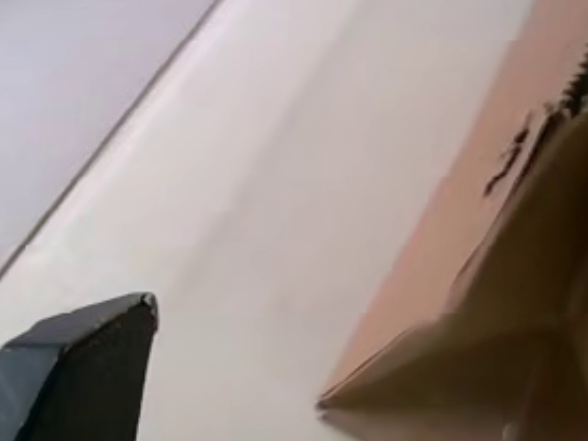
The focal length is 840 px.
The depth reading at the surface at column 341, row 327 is 0.258 m.
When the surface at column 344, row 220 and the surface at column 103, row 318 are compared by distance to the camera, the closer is the surface at column 103, row 318.
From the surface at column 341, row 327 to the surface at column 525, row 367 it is 0.058 m.
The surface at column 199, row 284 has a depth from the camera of 0.274 m.
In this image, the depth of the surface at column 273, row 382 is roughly 0.248 m.
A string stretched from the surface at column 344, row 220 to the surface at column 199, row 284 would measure 0.053 m.
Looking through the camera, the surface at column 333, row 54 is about 0.340 m away.
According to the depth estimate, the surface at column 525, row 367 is 0.230 m from the camera.
